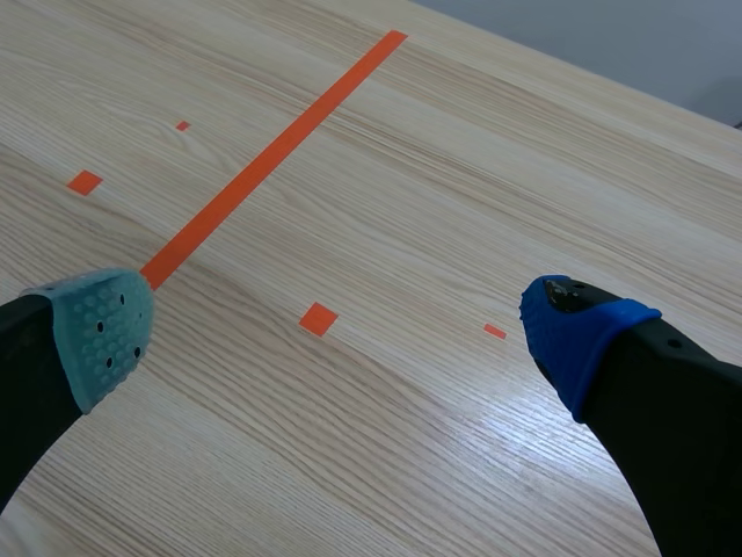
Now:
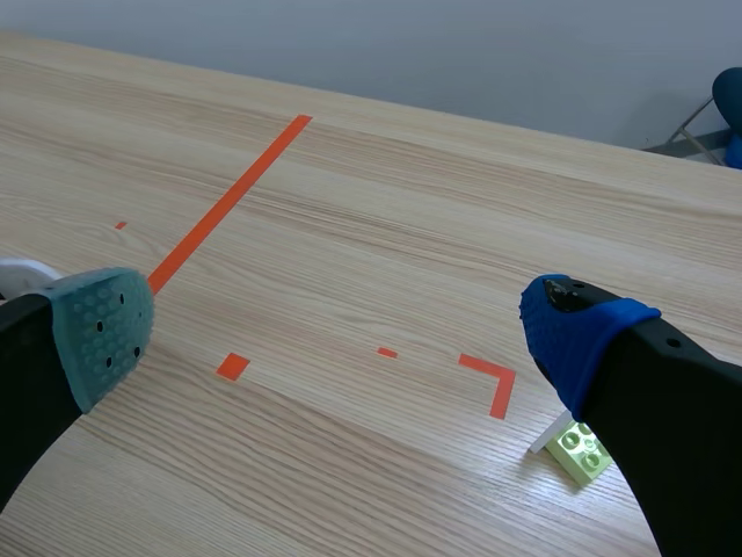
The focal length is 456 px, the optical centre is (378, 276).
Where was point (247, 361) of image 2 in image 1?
[335, 315]
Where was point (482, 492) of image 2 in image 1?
[597, 507]
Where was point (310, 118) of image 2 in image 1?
[404, 37]
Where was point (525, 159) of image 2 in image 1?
[648, 132]
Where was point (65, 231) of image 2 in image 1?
[116, 122]
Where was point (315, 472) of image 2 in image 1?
[414, 458]
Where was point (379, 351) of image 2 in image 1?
[486, 327]
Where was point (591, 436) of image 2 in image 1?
hidden
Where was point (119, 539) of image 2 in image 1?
[189, 501]
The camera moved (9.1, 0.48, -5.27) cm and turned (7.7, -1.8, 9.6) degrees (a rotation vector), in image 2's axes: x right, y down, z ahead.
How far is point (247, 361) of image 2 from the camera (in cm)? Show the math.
In image 1: (335, 315)
Lens distortion: small
Corrected for the turn = (335, 315) rotated by (-7.7, 1.8, -9.6) degrees = (361, 383)
Shift in x = 361 - 247 = 114 px
Pixels from centre = 361 - 378 = -17 px
Depth = (focal length * move right - pixels from centre * move ahead) / shift = (456 * 9.1 - (-17) * (-5.27)) / 114 = (4149.6 - 89.59) / 114 = 4060.01 / 114 = 35.6 cm
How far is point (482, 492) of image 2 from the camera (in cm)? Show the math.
In image 1: (597, 507)
Lens distortion: small
Corrected for the turn = (597, 507) rotated by (-7.7, 1.8, -9.6) degrees = (677, 548)
Shift in x = 677 - 482 = 195 px
Pixels from centre = 677 - 378 = 299 px
Depth = (focal length * move right - pixels from centre * move ahead) / shift = (456 * 9.1 - 299 * (-5.27)) / 195 = (4149.6 - (-1575.73)) / 195 = 5725.33 / 195 = 29.4 cm
